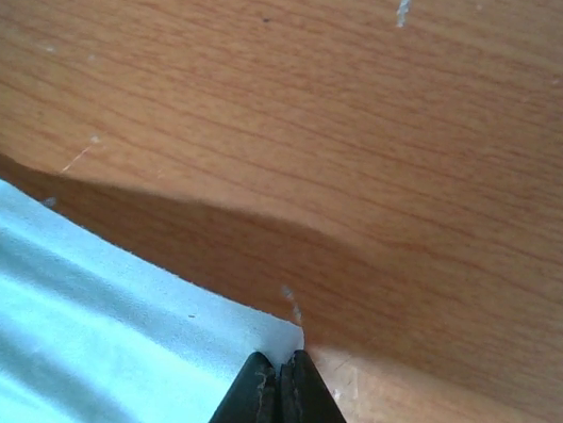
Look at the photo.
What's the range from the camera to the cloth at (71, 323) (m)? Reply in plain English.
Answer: It's 0.11 m away.
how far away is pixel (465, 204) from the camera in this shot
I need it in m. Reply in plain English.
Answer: I'd say 0.09 m.
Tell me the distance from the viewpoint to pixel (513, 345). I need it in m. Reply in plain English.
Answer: It's 0.10 m away.
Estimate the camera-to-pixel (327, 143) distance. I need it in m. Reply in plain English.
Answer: The depth is 0.10 m.
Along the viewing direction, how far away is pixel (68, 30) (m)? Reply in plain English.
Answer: Depth: 0.11 m.
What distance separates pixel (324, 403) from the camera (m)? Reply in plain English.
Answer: Roughly 0.07 m from the viewpoint.
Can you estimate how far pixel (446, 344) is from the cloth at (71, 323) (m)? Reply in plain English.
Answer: They're about 0.10 m apart.
